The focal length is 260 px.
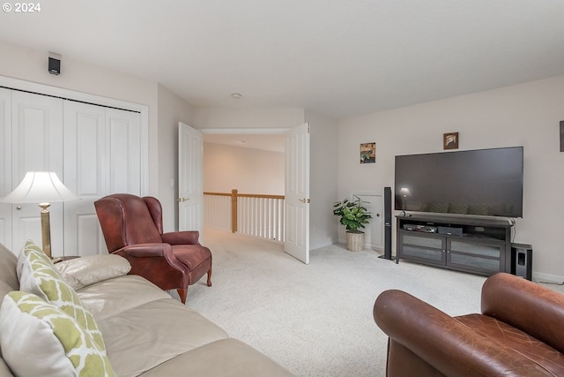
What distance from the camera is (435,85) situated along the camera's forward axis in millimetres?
3176

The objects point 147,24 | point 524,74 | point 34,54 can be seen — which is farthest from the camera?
point 524,74

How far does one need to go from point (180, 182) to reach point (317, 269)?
7.04 ft

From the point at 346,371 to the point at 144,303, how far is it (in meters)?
1.23

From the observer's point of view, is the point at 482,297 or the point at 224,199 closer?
the point at 482,297

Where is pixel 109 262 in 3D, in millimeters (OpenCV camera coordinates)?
(-1147, 493, 1744)

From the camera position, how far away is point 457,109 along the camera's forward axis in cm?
358

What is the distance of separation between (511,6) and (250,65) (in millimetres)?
2070

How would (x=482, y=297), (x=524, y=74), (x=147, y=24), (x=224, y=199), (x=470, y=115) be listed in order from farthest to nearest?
(x=224, y=199) → (x=470, y=115) → (x=524, y=74) → (x=147, y=24) → (x=482, y=297)

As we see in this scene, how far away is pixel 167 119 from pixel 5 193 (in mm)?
1734

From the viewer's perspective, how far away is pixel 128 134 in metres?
3.00

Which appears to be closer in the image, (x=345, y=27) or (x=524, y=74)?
(x=345, y=27)

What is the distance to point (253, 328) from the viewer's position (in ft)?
6.54

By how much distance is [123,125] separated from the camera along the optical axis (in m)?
2.97

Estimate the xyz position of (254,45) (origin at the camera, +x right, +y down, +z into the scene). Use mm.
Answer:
(-241, -1242, 2279)

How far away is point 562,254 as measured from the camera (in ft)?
9.64

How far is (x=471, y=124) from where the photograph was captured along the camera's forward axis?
3.48 metres

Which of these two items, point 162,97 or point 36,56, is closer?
point 36,56

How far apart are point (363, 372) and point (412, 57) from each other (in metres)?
2.61

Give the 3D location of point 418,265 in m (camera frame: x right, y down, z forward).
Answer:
(1.86, 1.05, 3.59)

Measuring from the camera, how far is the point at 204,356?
0.99 meters

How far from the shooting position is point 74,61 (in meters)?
2.60

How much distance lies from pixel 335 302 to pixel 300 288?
455 millimetres
